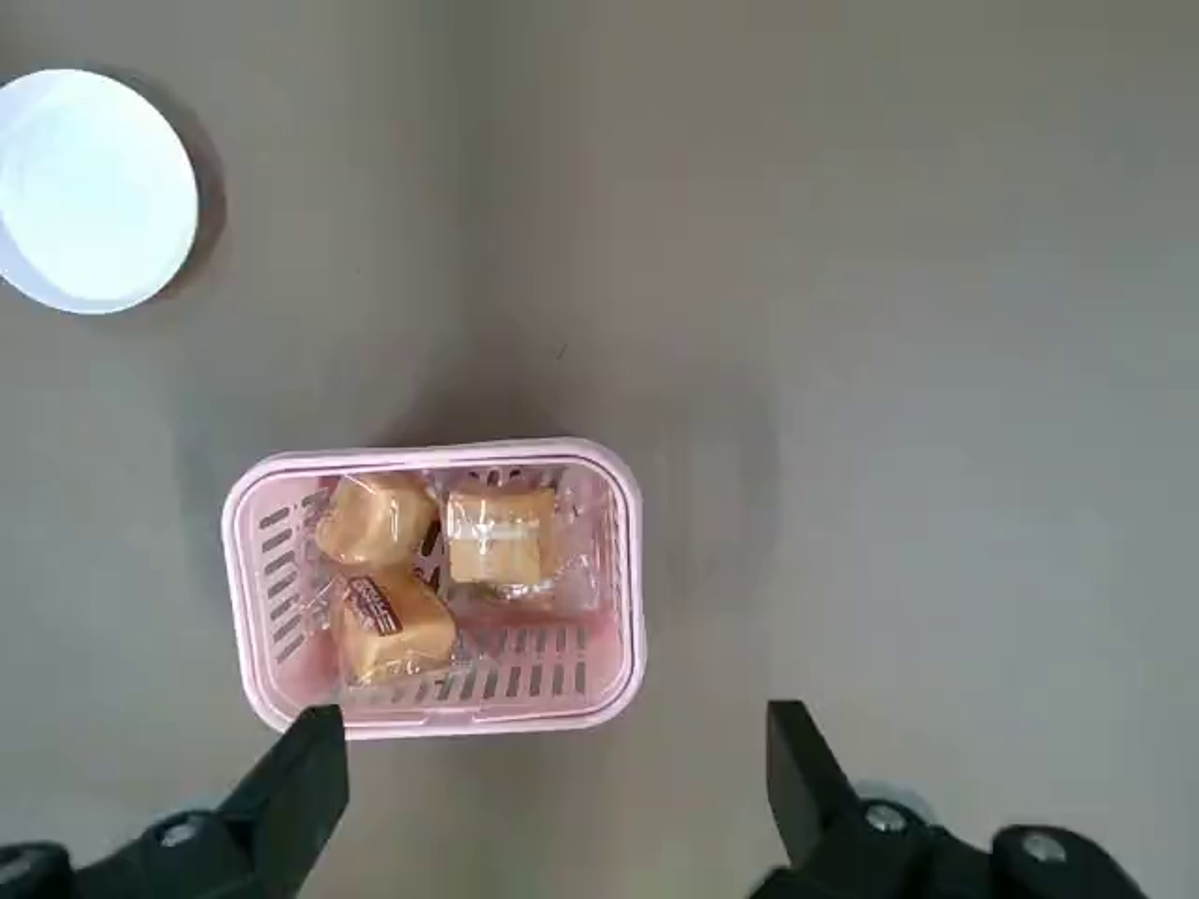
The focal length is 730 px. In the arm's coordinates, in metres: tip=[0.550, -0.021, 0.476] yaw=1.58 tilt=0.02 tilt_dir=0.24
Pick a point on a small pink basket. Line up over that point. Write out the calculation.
Small pink basket: at (564, 673)
Spot straight below the gripper: (587, 466)
Offset right in the picture: about -0.022 m
Offset up in the picture: about -0.173 m
Picture right, in the arm's axes = (cos(yaw), sin(yaw)) = (cos(1.58), sin(1.58)) = (-0.009, 1.000)
Picture up, in the arm's axes = (-sin(yaw), cos(yaw)) = (-1.000, -0.009)
Move = offset right * picture right + offset up * picture up = -0.022 * (-0.009, 1.000) + (-0.173) * (-1.000, -0.009) = (0.173, -0.020) m
Goal = tip + move = (0.550, -0.021) + (0.173, -0.020) = (0.723, -0.041) m
Distance to move = sqrt(0.173^2 + (-0.020)^2) = 0.174 m
Lined up before moving (within 0.02 m)? 0.174 >= 0.02, so no
